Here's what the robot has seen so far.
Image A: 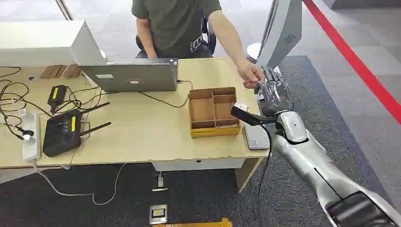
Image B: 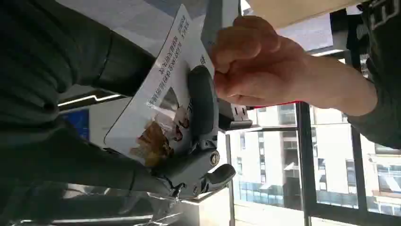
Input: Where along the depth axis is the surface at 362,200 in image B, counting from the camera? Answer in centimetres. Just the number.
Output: 267
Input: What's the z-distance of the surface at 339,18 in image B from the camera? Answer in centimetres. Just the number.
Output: 74
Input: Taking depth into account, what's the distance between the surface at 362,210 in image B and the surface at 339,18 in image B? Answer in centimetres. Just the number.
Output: 299
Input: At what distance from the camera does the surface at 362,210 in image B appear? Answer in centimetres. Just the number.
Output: 266
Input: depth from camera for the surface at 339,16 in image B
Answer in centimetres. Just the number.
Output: 74
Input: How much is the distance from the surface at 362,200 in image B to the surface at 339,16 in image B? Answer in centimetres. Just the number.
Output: 294
